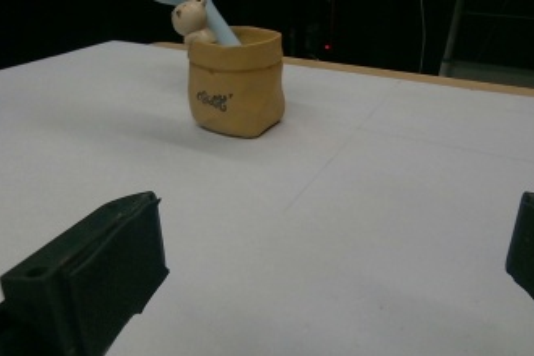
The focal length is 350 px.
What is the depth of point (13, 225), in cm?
21.4
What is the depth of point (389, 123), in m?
0.325
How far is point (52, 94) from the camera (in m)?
0.402
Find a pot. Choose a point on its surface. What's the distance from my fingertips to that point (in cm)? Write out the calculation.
Where the fingertips would meet: at (333, 214), depth ≈ 11.2 cm
Pot: at (235, 80), depth ≈ 27.5 cm
Ahead = object depth - fingertip depth = 27.5 - 11.2 = 16.3 cm
Right of the fingertips ≈ -6.3 cm
Down from the fingertips ≈ -9.5 cm
Straight-line distance = sqrt(ahead^2 + right^2 + down^2) = sqrt(16.3^2 + (-6.3)^2 + (-9.5)^2) = 19.9 cm
